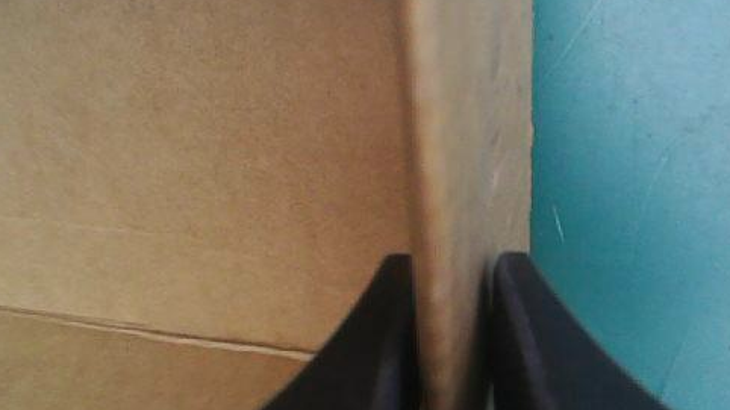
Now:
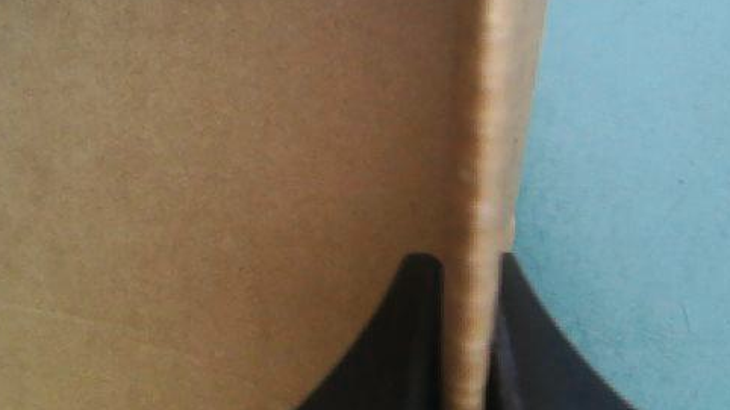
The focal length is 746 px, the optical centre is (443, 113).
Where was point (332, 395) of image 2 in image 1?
on the gripper
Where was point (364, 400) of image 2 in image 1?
on the gripper
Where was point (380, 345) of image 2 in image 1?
on the gripper
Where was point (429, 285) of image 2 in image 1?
on the gripper
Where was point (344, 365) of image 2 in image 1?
on the gripper
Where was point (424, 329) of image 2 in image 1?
on the gripper
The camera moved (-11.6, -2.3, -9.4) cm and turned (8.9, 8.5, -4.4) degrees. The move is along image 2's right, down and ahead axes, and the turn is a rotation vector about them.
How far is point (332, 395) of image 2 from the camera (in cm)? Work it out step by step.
In image 1: it moves with the camera, so can't triangulate
Depth ~ 7.9 cm
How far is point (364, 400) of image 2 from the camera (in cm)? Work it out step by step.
In image 1: it moves with the camera, so can't triangulate
Depth ~ 7.8 cm
